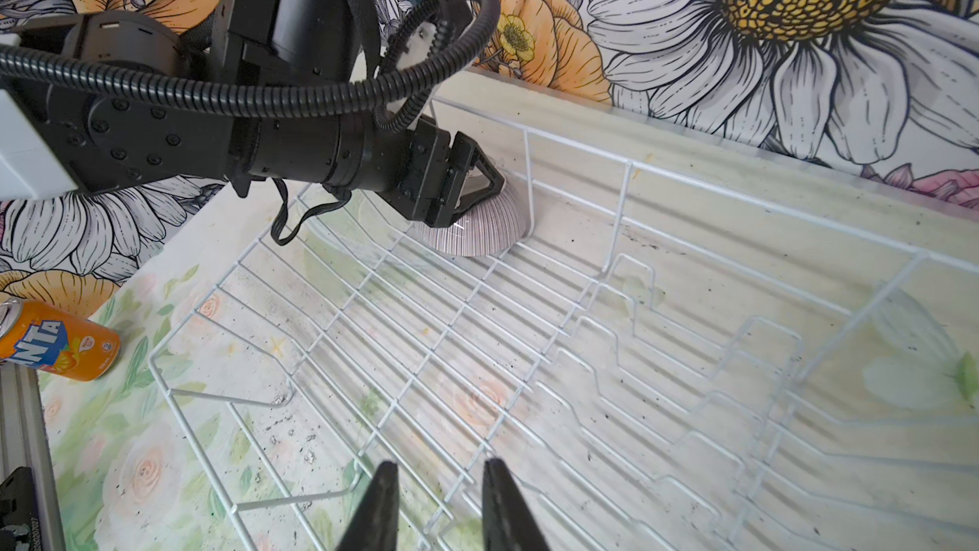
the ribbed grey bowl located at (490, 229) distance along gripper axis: 0.259 m
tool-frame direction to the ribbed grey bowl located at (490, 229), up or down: down
